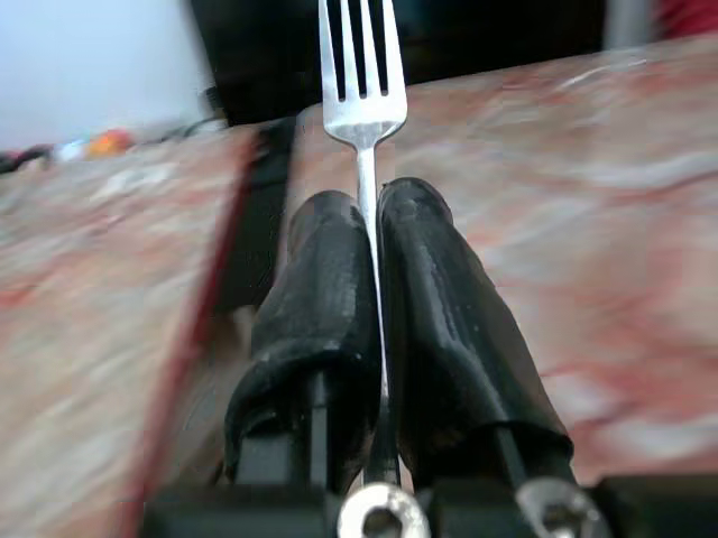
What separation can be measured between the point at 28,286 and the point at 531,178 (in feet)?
1.514

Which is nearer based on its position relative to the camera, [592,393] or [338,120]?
[338,120]

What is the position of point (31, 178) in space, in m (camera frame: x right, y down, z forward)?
(-0.569, -0.152, 0.792)

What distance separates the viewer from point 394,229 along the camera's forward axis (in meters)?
0.081

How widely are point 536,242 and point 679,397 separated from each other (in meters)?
0.139

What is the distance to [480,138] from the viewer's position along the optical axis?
1.682 ft

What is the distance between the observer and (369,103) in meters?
0.119

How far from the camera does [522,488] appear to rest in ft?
0.199

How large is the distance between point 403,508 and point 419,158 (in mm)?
459

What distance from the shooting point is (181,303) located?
34.2 cm

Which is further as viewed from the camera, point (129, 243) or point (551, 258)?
point (129, 243)

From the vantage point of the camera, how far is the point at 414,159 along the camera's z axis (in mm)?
487

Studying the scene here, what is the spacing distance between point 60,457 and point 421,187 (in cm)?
24.6

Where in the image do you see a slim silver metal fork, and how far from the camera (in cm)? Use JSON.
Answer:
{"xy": [365, 114], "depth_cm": 11.9}

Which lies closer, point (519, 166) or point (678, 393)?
point (678, 393)

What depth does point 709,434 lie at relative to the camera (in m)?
0.180

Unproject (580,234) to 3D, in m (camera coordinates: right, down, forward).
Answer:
(0.154, -0.021, 0.312)

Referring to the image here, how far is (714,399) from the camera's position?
19.2 centimetres
